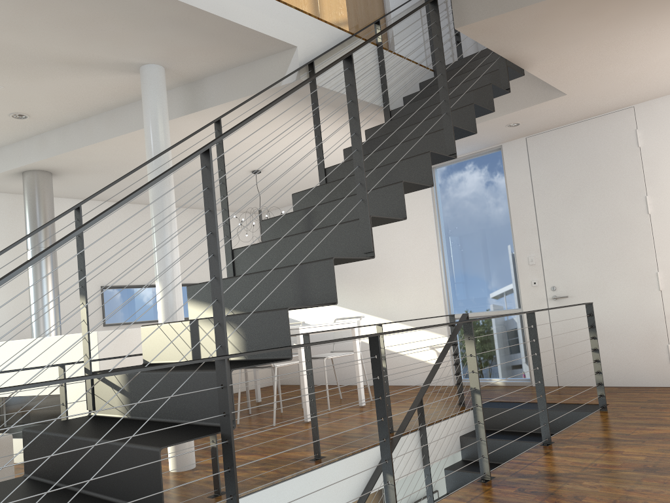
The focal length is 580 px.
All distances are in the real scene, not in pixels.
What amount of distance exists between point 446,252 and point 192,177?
2559 millimetres

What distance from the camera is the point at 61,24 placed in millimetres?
2965

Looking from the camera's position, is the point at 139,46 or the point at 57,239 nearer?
the point at 139,46

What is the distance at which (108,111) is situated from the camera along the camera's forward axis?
4151 mm

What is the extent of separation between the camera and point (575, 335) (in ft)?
16.0

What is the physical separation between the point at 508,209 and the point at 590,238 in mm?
810

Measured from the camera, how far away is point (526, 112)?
14.7 feet

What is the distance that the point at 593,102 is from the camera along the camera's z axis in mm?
4403

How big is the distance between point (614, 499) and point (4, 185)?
511cm

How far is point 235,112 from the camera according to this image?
3874 mm

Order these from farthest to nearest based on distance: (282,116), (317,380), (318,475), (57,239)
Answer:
(317,380) > (57,239) > (282,116) > (318,475)

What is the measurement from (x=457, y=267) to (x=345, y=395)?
1.68 m

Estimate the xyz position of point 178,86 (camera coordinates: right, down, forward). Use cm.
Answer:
(-104, -120, 386)

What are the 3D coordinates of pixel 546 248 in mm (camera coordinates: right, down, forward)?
(1835, -157, 5028)

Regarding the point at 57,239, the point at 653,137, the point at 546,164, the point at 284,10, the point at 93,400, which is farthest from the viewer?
the point at 57,239

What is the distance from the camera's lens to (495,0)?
2912 mm

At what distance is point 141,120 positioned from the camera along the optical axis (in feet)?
13.1

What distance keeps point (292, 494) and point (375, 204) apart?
1559 mm

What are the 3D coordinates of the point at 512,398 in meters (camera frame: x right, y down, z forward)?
(1.41, 1.04, 4.60)

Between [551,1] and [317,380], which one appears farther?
[317,380]

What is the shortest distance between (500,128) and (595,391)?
2245 millimetres

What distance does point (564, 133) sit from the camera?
4.92m

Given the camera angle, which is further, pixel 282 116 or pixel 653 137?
pixel 653 137
